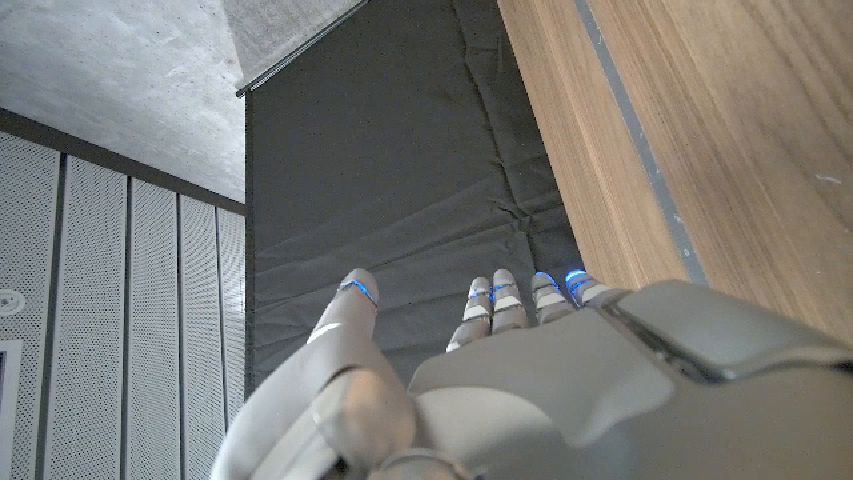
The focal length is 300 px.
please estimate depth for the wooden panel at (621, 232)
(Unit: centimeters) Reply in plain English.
The depth is 30.1 centimeters.
